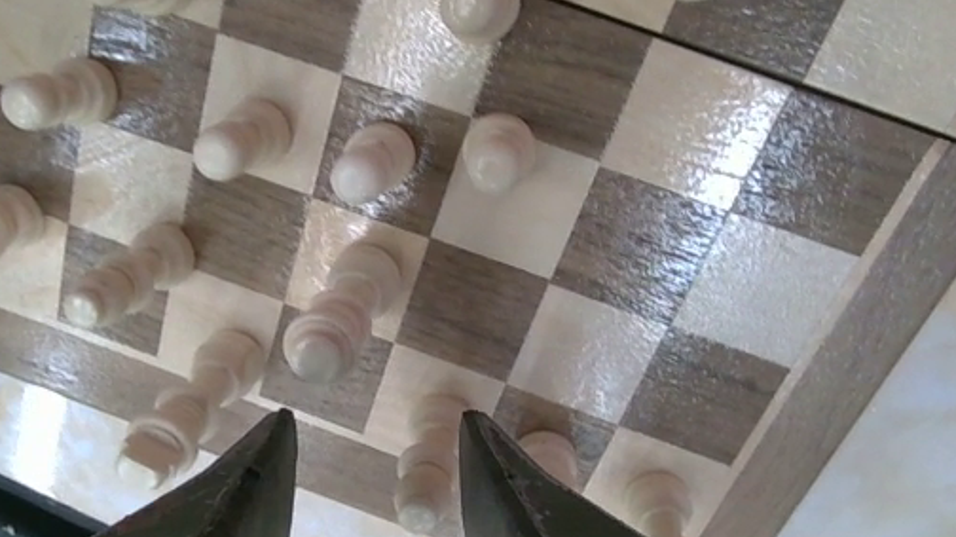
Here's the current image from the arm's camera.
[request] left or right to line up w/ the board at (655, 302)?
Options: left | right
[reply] right
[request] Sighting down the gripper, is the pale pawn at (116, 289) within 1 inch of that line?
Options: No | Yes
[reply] No
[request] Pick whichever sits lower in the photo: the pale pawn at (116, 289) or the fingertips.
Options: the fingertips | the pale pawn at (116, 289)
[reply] the fingertips
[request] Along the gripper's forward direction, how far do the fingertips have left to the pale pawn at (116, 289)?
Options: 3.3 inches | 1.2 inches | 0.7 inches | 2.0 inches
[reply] 1.2 inches
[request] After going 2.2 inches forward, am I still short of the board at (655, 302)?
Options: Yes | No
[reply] No
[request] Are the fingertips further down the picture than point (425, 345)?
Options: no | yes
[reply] yes
